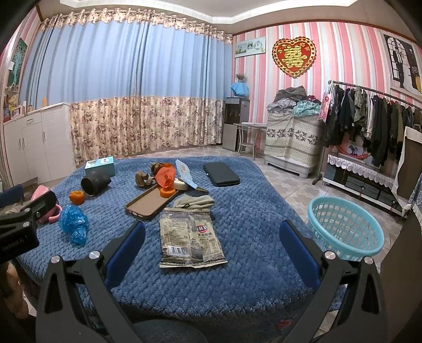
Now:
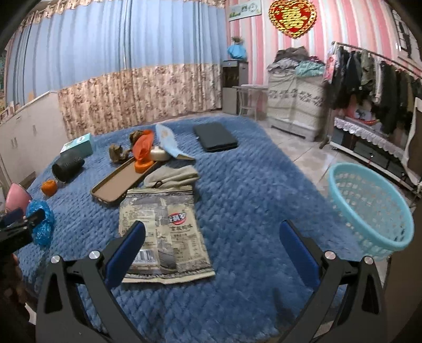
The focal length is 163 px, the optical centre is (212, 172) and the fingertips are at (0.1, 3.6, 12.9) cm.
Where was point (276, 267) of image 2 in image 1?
[267, 262]
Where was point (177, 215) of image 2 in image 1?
[201, 226]
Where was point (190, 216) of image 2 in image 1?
[210, 228]
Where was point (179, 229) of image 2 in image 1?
[203, 235]
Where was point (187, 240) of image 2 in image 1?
[208, 242]
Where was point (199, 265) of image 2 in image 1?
[217, 257]
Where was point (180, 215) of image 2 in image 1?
[203, 227]
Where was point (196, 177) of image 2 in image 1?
[212, 203]
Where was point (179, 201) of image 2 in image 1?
[202, 218]
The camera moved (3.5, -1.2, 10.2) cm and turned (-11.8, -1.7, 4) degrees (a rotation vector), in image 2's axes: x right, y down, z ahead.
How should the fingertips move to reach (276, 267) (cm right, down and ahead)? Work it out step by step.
Match in image 1: (267, 262)
Lens distortion: significant, but it mostly cancels in the depth
Corrected for the turn = (267, 262) rotated by (11.8, 1.7, -4) degrees = (272, 219)
Shift in y = 219 − 267 = -48 px
Pixels from centre = 219 − 172 = 47 px
Depth = (focal length × move down − pixels from centre × move ahead) ÷ shift = (163 × (-1.2) − 47 × 10.2) ÷ (-48) = (-195.6 − 479.4) ÷ (-48) = -675 ÷ (-48) = 14.1 cm
Right of the camera ≈ 6.9 cm
Down from the camera ≈ 10.0 cm
Offset = (right, down, depth) − fingertips = (6.9, 10.0, 14.1) − (0.1, 3.6, 12.9) = (6.8, 6.4, 1.2) cm
If I closed now, would that point be between the fingertips? no
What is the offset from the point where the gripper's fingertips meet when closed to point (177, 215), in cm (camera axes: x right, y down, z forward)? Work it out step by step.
Match in image 1: (201, 226)
Lens distortion: small
Corrected for the turn = (201, 226) rotated by (11.8, 1.7, -4) degrees = (209, 191)
Shift in x = 209 − 177 = 32 px
Pixels from centre = 209 − 212 = -3 px
Depth = (focal length × move right − pixels from centre × move ahead) ÷ shift = (163 × 3.5 − (-3) × 10.2) ÷ 32 = (570.5 − (-30.6)) ÷ 32 = 601.1 ÷ 32 = 18.8 cm
Right of the camera ≈ -4.1 cm
Down from the camera ≈ 5.1 cm
Offset = (right, down, depth) − fingertips = (-4.1, 5.1, 18.8) − (0.1, 3.6, 12.9) = (-4.2, 1.5, 5.9) cm
If I closed now, would that point be between the fingertips? no
